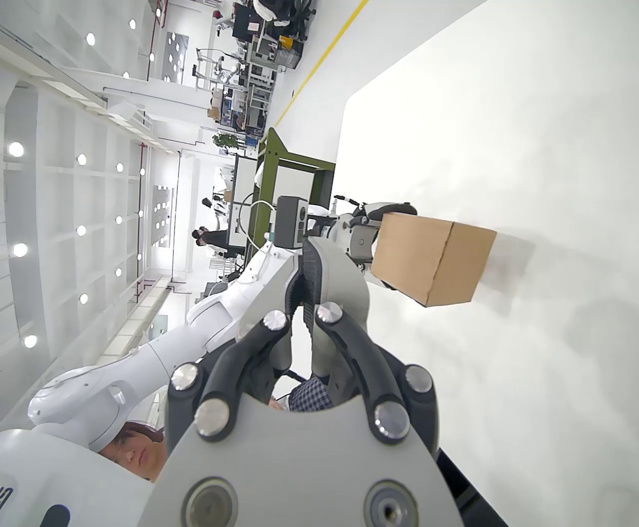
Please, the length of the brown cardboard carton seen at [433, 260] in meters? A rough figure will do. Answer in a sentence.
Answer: I'd put the brown cardboard carton seen at [433, 260] at 0.11 m.
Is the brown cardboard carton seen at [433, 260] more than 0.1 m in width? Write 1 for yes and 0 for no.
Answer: 0
